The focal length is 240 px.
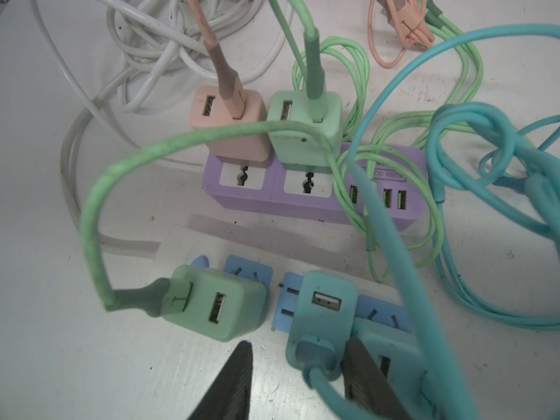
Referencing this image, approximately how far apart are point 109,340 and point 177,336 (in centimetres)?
6.0

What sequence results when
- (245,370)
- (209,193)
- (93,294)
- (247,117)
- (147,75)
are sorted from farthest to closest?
(147,75), (93,294), (209,193), (247,117), (245,370)

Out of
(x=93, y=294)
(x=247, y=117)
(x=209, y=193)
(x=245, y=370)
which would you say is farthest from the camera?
(x=93, y=294)

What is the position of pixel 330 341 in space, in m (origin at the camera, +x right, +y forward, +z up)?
(0.022, 0.097, -0.053)

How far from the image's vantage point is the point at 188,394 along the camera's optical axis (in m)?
0.167

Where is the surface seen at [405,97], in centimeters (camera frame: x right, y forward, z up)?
(10.7, 19.8, 8.9)

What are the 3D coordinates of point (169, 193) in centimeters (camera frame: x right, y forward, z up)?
(-9.9, 21.8, 1.3)

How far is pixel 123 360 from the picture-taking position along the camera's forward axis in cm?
18.4

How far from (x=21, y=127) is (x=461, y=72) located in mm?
452

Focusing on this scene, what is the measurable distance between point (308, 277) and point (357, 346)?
0.110 ft

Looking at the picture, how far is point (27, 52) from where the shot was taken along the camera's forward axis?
0.322m

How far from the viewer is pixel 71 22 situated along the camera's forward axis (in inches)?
12.75

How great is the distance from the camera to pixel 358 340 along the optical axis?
8.5cm

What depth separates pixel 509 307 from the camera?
143 millimetres

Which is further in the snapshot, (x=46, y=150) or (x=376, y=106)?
(x=46, y=150)

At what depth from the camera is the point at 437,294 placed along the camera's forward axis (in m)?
0.154

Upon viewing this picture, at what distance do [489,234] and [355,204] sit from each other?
99mm

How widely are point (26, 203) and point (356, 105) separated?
1.067 feet

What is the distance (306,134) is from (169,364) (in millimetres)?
183

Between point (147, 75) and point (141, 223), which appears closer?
point (141, 223)

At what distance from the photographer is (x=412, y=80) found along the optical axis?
7.93 inches

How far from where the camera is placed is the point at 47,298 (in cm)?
21.4

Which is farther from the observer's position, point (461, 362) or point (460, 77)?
point (460, 77)
